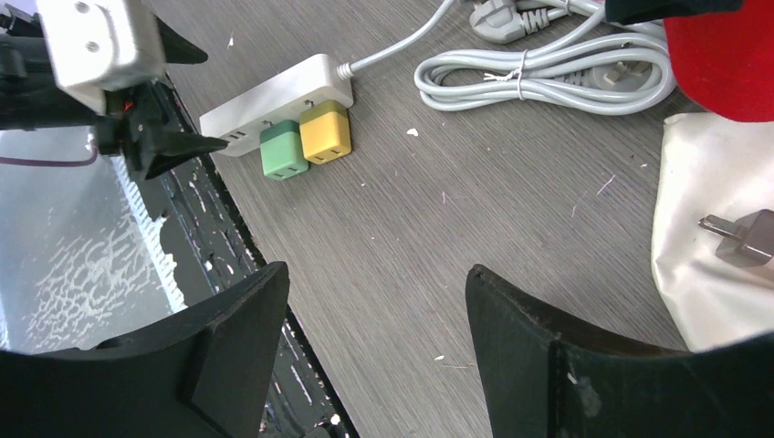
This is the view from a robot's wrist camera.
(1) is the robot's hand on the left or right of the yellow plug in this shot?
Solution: right
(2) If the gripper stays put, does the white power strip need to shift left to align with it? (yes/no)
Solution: no
